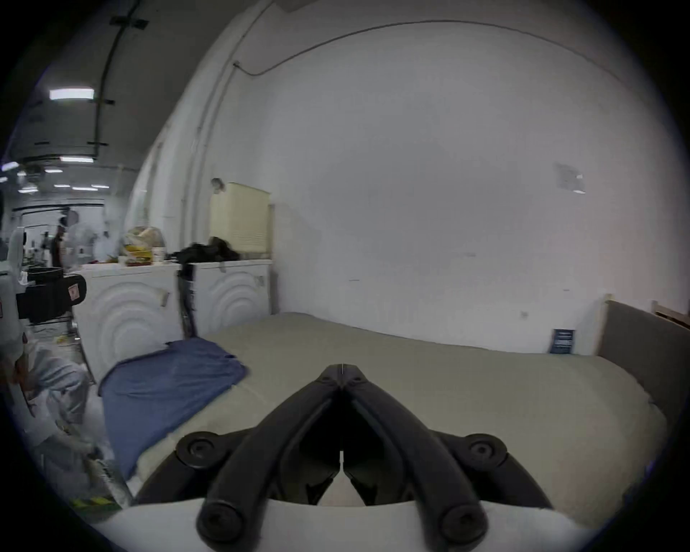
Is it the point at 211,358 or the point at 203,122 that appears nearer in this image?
the point at 211,358

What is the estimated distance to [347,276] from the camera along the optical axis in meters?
1.231

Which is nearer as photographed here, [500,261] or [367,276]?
[500,261]

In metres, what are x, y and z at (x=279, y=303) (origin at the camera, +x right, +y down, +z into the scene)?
(-0.506, 0.210, 1.516)

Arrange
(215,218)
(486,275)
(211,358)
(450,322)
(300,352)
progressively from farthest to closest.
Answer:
(215,218) > (450,322) > (486,275) > (300,352) > (211,358)

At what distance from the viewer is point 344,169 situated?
1.181 metres

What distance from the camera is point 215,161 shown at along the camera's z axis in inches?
61.20

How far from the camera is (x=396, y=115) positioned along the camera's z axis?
990 mm

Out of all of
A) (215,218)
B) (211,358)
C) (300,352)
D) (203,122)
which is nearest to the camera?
(211,358)

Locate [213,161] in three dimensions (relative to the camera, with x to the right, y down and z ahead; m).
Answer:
(-1.302, -1.138, 1.537)

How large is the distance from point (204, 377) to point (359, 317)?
35.28 inches

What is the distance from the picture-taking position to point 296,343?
34.22 inches

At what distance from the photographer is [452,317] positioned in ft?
3.149

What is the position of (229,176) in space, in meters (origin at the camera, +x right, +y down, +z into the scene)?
(-1.220, -1.053, 1.763)

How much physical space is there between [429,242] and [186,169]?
207.3cm

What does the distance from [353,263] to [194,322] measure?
965 mm

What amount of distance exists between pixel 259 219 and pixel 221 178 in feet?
3.089

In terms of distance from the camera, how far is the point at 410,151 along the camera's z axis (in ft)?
3.242

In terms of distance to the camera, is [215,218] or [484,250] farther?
[215,218]

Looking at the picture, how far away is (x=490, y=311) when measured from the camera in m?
0.865

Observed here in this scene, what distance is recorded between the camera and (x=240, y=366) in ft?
1.955

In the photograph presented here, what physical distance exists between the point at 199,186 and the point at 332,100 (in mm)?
1397

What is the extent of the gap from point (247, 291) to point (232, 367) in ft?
2.256
